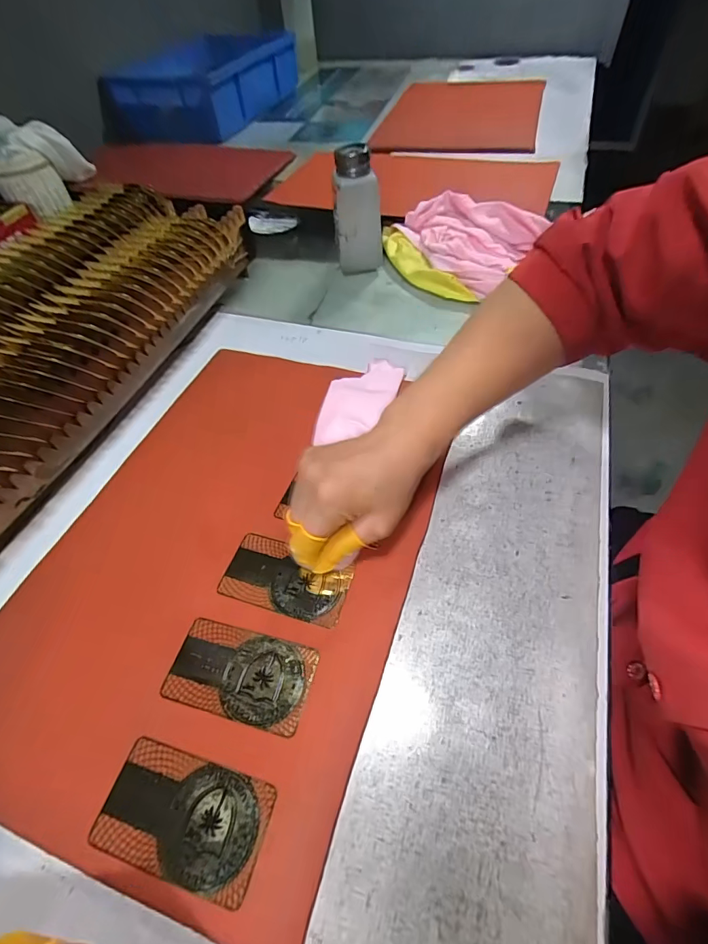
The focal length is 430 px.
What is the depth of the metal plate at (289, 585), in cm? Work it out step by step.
Edge pixels: (230, 561), (345, 600)
True size ≈ 8.2 cm
Size in the image = √((345 − 230)² + (600 − 561)²) = 121 px
Distance = focal length × true size / size in the image = 430 × 8.2 / 121 = 29.1 cm
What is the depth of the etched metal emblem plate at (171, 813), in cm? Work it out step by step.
Edge pixels: (110, 790), (257, 857)
True size ≈ 8.2 cm
Size in the image = √((257 − 110)² + (857 − 790)²) = 162 px
Distance = focal length × true size / size in the image = 430 × 8.2 / 162 = 21.8 cm
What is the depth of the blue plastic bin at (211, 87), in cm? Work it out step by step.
Edge pixels: (99, 99), (298, 82)
True size ≈ 42.8 cm
Size in the image = √((298 − 99)² + (99 − 82)²) = 200 px
Distance = focal length × true size / size in the image = 430 × 42.8 / 200 = 92.0 cm
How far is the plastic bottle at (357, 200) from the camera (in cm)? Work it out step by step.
Edge pixels: (353, 143), (360, 273)
True size ≈ 15.5 cm
Size in the image = √((360 − 353)² + (273 − 143)²) = 130 px
Distance = focal length × true size / size in the image = 430 × 15.5 / 130 = 51.3 cm
